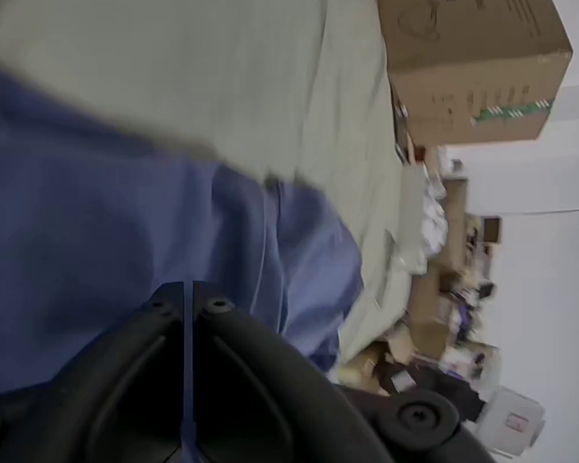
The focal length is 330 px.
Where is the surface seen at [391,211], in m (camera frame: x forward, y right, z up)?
(0.695, 0.218, 0.033)

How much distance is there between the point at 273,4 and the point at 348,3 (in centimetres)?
25.7

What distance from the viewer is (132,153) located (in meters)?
0.124

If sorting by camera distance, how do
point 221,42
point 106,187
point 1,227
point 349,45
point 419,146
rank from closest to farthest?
point 1,227 < point 106,187 < point 221,42 < point 349,45 < point 419,146

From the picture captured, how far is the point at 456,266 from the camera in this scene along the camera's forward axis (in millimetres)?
1736

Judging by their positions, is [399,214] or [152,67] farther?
[399,214]

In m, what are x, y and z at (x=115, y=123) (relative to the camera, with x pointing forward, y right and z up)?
(0.113, -0.069, 0.042)

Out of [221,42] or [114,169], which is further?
[221,42]

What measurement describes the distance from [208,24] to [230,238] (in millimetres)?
123

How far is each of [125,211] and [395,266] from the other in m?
0.746

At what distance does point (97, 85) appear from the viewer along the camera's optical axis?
102mm

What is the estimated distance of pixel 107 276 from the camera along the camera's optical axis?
0.390ft

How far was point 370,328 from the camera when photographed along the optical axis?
2.117 feet

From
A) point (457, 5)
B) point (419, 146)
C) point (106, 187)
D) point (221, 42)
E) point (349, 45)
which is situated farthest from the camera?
point (419, 146)

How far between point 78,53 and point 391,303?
832 mm

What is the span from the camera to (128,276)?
0.417ft

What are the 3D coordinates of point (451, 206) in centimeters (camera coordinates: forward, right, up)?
(176.1, 92.2, 9.0)

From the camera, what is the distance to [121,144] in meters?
0.119

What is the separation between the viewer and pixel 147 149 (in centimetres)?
13.2

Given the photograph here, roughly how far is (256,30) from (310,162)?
4.91 inches

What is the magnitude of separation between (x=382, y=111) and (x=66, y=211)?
1.892ft

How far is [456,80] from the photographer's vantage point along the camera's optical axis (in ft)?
2.362

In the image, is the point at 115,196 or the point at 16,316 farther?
the point at 115,196
